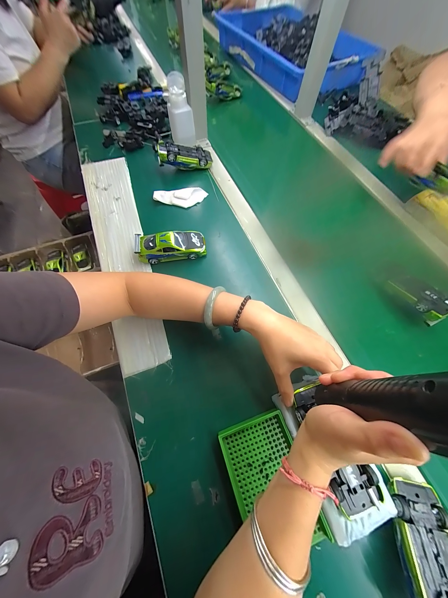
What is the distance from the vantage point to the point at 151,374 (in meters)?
0.31

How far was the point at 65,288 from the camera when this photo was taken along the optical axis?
22.2 cm

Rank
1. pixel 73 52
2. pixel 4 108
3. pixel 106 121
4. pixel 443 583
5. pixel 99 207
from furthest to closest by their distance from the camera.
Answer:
1. pixel 73 52
2. pixel 4 108
3. pixel 106 121
4. pixel 99 207
5. pixel 443 583

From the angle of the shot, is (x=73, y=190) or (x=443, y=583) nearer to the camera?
(x=443, y=583)

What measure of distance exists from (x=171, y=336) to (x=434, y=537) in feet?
1.29

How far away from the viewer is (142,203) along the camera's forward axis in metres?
0.46

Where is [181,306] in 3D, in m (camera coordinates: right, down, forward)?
(-0.062, 0.012, 0.287)

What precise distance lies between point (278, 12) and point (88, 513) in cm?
146.8

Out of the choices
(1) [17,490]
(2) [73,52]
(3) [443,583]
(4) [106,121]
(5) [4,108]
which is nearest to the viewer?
(1) [17,490]

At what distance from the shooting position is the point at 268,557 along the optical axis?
0.16 metres

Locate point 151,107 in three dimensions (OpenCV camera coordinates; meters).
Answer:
(-0.215, -0.567, 0.585)

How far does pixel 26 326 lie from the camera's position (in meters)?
0.19

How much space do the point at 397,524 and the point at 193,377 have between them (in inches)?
11.72

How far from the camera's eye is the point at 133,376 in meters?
0.31

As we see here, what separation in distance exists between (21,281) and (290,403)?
33.1 centimetres

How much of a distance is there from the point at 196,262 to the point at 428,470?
1.636 ft

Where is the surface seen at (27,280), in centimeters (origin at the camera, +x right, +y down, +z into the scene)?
(-20.0, -1.9, 20.1)

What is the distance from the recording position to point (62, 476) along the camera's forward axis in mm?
165

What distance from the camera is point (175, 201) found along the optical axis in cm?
45.5

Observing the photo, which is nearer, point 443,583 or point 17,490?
point 17,490

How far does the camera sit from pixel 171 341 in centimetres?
32.7

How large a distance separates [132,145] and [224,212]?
345 mm

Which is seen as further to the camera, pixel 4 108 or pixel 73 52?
pixel 73 52
